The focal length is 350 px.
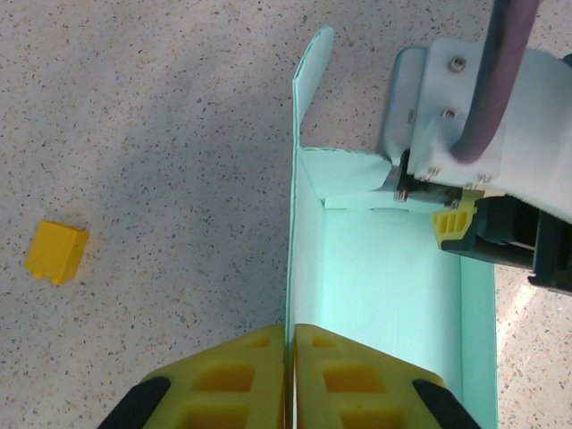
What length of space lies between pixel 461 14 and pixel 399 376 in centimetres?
30.7

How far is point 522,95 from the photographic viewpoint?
0.116 meters

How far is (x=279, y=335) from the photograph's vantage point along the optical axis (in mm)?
81

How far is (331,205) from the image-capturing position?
24.9 centimetres

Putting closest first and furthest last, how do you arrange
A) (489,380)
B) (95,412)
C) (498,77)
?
(498,77) < (489,380) < (95,412)

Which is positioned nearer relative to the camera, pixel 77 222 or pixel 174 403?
pixel 174 403

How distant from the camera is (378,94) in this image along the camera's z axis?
27.0 centimetres

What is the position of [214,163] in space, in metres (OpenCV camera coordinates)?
(-0.056, -0.040, 0.272)

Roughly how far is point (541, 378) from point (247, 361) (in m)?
0.259

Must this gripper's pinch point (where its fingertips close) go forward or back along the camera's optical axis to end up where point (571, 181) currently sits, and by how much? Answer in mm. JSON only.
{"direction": "forward", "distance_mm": 24}

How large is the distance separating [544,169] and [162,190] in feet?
0.794

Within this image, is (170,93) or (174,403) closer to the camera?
(174,403)

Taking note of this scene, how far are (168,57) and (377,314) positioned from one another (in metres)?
0.262

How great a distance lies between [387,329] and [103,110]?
11.08 inches

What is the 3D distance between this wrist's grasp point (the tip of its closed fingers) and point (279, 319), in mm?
167

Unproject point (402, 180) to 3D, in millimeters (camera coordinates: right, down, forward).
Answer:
(43, -12, 128)

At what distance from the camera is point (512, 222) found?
144 millimetres

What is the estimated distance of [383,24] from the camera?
0.278m

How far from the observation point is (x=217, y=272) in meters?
0.261

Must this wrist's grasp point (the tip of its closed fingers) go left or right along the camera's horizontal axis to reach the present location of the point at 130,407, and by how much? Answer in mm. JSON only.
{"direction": "left", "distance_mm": 26}

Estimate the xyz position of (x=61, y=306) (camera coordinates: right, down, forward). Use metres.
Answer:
(-0.174, 0.071, 0.266)

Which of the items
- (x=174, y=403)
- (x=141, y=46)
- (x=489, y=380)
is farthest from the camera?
(x=141, y=46)

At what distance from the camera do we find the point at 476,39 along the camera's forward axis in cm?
27.0

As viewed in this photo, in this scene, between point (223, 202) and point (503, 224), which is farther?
point (223, 202)

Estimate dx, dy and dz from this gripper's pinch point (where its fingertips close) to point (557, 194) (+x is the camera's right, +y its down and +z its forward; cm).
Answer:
(9.0, -4.1, 2.3)

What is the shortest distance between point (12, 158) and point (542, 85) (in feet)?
1.169

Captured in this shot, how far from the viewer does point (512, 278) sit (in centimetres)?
24.5
